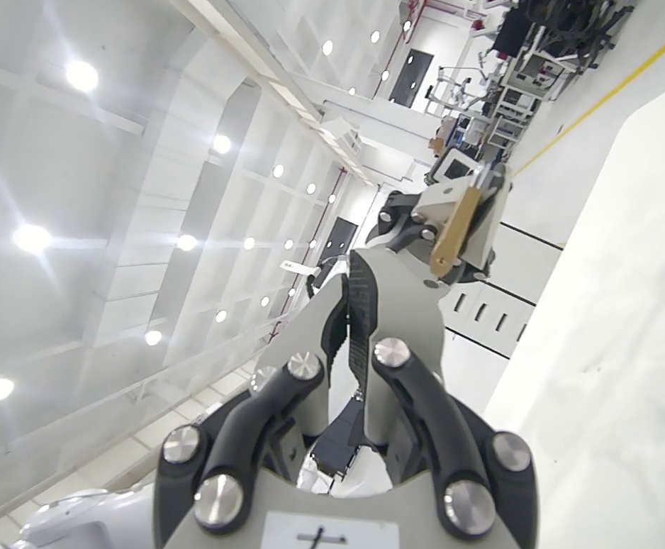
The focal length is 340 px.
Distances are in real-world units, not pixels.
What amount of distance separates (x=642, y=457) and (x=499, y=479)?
26.8 cm

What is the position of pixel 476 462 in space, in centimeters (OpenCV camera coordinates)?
(2.8, 3.6, 6.4)

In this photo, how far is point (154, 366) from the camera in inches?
185.94

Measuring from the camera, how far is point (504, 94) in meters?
4.845

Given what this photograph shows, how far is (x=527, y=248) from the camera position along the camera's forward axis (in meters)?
1.829

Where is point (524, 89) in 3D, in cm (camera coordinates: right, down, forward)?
(267.2, -255.3, 455.5)

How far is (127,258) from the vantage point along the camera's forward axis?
12.060ft

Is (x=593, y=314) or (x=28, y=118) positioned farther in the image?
(x=28, y=118)

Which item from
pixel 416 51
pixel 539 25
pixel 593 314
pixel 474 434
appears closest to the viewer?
pixel 474 434

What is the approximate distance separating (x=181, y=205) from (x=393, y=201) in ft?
13.880

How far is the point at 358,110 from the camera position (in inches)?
200.73

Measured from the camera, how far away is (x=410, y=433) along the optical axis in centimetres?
7.7

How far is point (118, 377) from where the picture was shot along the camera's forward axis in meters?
4.246

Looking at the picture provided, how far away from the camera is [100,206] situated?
10.820 feet

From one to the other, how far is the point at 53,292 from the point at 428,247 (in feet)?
13.474

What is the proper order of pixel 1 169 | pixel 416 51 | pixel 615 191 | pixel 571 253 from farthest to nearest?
pixel 416 51, pixel 1 169, pixel 571 253, pixel 615 191

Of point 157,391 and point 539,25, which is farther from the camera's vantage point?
point 157,391

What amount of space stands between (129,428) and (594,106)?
661.3cm

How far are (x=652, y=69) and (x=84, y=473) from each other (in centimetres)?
669.9

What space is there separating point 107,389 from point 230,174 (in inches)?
125.59

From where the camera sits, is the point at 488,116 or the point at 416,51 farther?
the point at 416,51

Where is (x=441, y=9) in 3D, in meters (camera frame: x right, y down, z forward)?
(1.973, -4.738, 5.872)

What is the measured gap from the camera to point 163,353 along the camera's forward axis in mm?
4795
